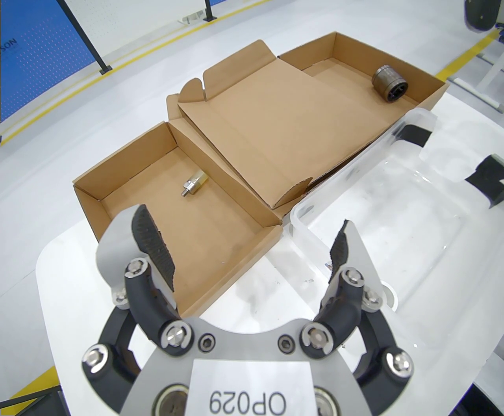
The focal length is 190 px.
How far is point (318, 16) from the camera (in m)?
2.022
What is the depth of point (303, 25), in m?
1.957
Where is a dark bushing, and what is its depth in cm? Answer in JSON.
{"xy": [390, 84], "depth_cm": 39.6}
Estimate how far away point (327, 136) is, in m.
0.327
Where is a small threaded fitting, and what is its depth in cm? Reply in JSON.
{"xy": [194, 184], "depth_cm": 35.4}
